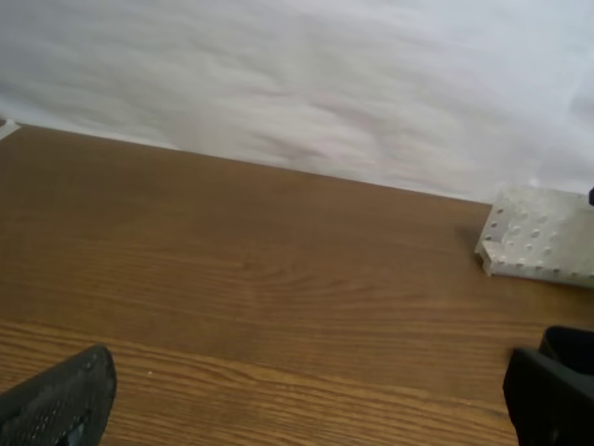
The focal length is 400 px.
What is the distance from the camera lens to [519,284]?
1.468ft

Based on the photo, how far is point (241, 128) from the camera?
0.621 m

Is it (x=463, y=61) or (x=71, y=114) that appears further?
(x=71, y=114)

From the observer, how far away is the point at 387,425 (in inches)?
10.92

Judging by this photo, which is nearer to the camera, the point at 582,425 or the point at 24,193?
the point at 582,425

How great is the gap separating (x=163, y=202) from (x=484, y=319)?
387 mm

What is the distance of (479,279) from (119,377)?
1.217 feet

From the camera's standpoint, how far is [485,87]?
21.52 inches

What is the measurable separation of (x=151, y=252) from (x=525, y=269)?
0.416 m

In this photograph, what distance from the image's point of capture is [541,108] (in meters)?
0.551

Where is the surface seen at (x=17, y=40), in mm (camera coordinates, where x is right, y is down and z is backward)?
(-414, -272, -602)

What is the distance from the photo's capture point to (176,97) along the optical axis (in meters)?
0.611

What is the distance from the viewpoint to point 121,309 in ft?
1.123

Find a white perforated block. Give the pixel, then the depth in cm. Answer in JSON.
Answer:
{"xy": [573, 242], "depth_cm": 43.6}

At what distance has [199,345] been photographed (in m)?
0.319

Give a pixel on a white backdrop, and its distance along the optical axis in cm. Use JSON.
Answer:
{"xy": [290, 74], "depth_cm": 57.2}

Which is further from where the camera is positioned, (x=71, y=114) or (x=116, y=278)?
(x=71, y=114)

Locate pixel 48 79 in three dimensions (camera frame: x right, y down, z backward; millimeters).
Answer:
(-384, -222, -627)

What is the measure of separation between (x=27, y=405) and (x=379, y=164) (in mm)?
589
